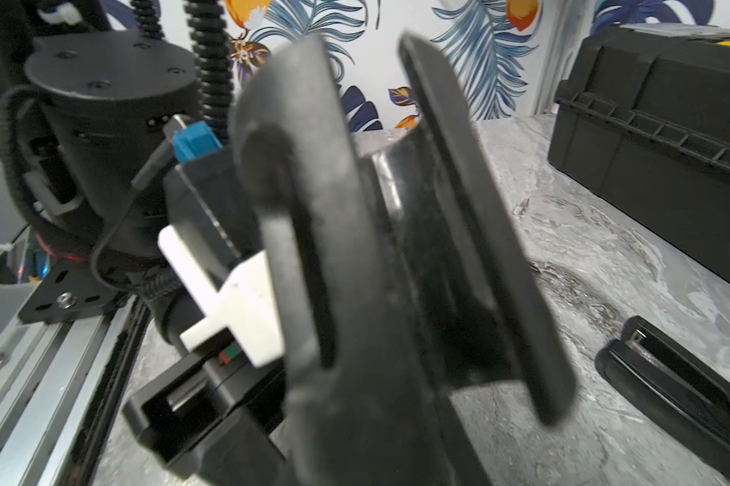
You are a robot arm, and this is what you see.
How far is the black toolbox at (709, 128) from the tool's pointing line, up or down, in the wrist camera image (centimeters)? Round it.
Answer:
up by 2 centimetres
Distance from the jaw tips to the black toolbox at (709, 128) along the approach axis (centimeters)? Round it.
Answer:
26 centimetres
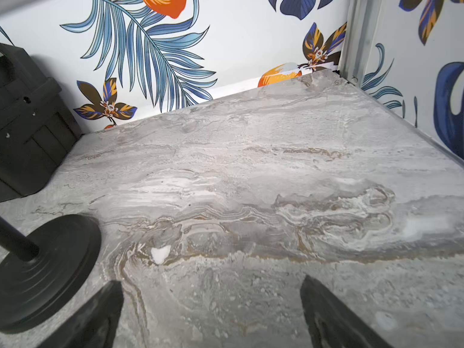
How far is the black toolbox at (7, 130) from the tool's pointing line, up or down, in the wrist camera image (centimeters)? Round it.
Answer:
up by 1 centimetre
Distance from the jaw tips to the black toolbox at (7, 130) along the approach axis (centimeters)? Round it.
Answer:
23 centimetres
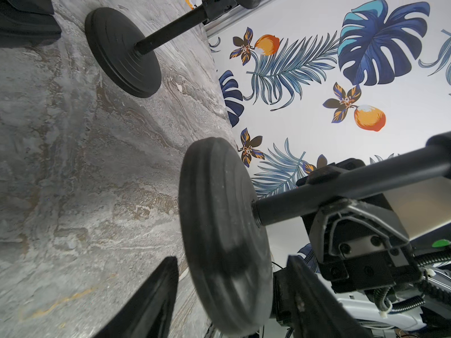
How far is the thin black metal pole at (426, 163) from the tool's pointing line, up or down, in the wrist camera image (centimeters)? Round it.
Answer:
up by 4 centimetres
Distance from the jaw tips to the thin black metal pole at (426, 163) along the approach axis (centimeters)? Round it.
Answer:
3 centimetres
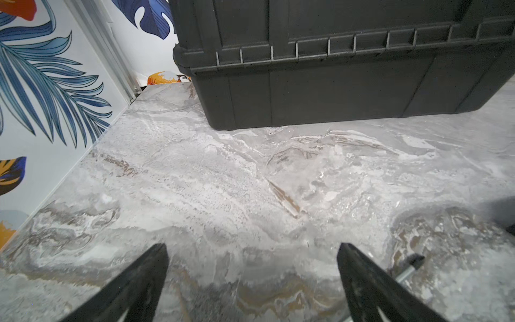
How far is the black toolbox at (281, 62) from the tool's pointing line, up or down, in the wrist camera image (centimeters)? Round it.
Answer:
up by 8 centimetres
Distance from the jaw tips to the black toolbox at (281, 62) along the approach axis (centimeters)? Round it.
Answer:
14 centimetres
